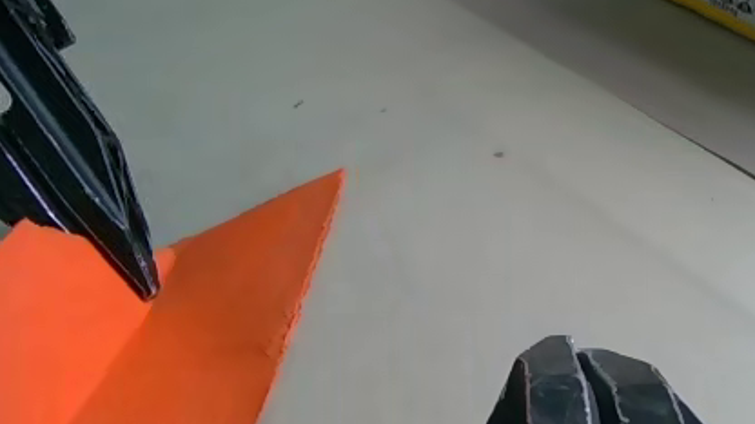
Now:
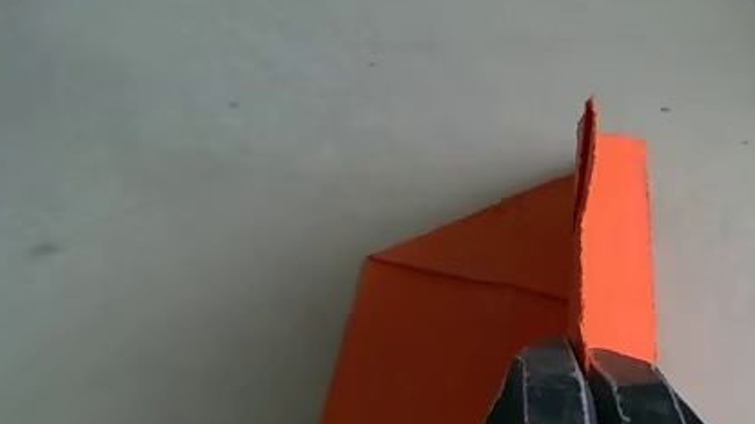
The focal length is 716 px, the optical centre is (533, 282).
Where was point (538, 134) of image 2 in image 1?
[166, 169]
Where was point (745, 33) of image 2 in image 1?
[386, 3]
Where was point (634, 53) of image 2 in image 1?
[268, 57]
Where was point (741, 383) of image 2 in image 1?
[380, 340]
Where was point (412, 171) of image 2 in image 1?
hidden
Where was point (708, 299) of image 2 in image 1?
[346, 273]
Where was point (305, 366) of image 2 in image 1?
out of view
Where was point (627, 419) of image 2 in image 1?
on the gripper
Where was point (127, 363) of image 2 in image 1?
out of view
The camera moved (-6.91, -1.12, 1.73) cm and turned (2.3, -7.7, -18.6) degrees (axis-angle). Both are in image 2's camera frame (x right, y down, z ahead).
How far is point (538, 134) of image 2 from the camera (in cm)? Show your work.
Match in image 1: (166, 169)
Lens distortion: small
Corrected for the turn = (166, 169) rotated by (-2.3, 7.7, 18.6) degrees = (327, 114)
Disparity in x = 327 - 538 = -211 px
Pixels from centre = 327 - 533 = -206 px
Depth = (focal length * move right - pixels from centre * move ahead) / disparity = (716 * (-6.91) - (-206) * 1.73) / (-211) = (-4947.56 - (-356.38)) / (-211) = -4591.18 / (-211) = 21.8 cm
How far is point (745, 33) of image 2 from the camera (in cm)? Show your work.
Match in image 1: (386, 3)
Lens distortion: small
Corrected for the turn = (386, 3) rotated by (-2.3, 7.7, 18.6) degrees = (573, 22)
Disparity in x = 573 - 745 = -172 px
Pixels from centre = 573 - 533 = 40 px
Depth = (focal length * move right - pixels from centre * move ahead) / disparity = (716 * (-6.91) - 40 * 1.73) / (-172) = (-4947.56 - 69.2) / (-172) = -5016.76 / (-172) = 29.2 cm
